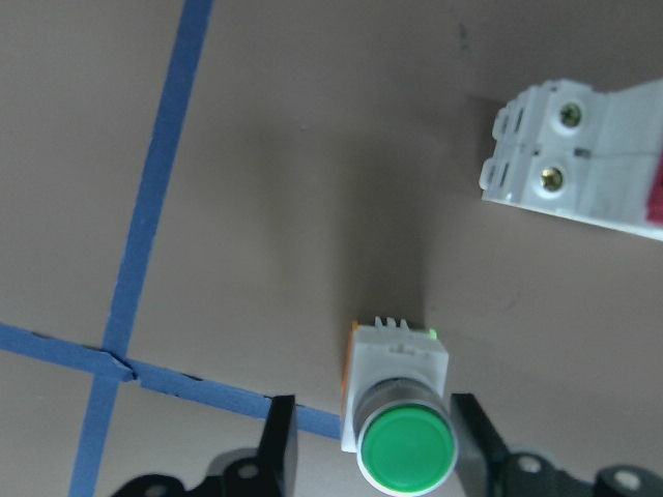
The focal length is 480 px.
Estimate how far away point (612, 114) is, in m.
0.125
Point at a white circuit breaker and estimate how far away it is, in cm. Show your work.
Pixel: (580, 167)
Edges: (570, 81), (570, 218)
Span in pixels = 218 − 81 = 137 px
True span ≈ 3.7 cm
Distance = focal length × true span / span in pixels = 480 × 3.7 / 137 = 13.0 cm
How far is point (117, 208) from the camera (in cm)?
17.4
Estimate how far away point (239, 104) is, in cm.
16.9
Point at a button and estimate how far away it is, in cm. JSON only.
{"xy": [399, 413], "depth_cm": 12.2}
